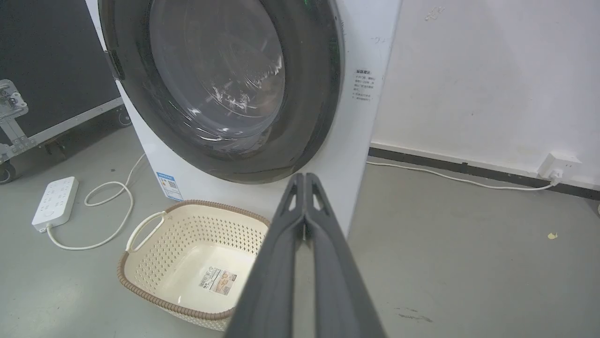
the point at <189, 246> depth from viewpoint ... 63.5cm
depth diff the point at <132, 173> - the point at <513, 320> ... 42.4cm
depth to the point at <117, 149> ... 107.2cm
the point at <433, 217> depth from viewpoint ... 75.6cm
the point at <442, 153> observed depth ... 90.8cm
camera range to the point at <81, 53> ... 92.3cm
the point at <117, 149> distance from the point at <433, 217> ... 137.8cm
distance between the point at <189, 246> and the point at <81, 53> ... 97.8cm
